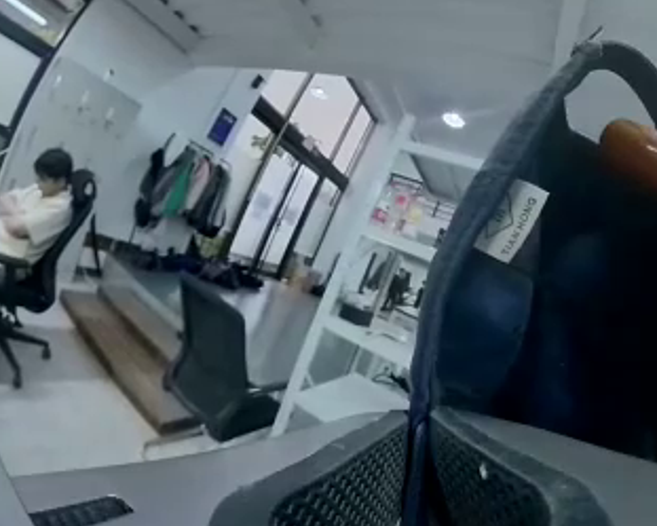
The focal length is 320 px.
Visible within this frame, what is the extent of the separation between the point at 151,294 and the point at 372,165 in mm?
5032

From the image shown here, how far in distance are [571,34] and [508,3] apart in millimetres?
418

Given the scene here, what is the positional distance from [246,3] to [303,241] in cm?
449.5

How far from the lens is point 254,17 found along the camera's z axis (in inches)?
96.62

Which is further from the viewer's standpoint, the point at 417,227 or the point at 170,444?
the point at 170,444

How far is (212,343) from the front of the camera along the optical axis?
1319mm

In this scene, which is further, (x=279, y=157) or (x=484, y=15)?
(x=279, y=157)

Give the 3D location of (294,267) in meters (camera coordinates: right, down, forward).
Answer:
(-0.673, 0.084, 6.488)

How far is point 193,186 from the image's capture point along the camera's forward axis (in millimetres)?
3710

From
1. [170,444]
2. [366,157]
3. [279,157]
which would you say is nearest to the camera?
[170,444]

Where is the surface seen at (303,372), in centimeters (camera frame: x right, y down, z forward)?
(-11.8, 46.2, 134.8)

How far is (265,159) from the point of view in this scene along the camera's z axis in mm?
5059

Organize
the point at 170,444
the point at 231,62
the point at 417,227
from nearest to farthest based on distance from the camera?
the point at 417,227 < the point at 170,444 < the point at 231,62

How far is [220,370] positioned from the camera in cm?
132.3

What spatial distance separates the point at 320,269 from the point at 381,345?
19.157 ft

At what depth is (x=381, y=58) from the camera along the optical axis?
2.056 m

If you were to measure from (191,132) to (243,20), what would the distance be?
1.605 meters

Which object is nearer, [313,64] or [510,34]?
[510,34]

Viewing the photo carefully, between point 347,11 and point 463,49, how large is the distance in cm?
86.0

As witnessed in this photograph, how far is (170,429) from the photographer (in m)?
1.647

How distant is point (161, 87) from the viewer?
10.772ft

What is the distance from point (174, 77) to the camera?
10.926 feet

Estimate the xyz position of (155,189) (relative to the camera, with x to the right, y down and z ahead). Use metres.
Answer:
(-1.946, -0.792, 3.500)
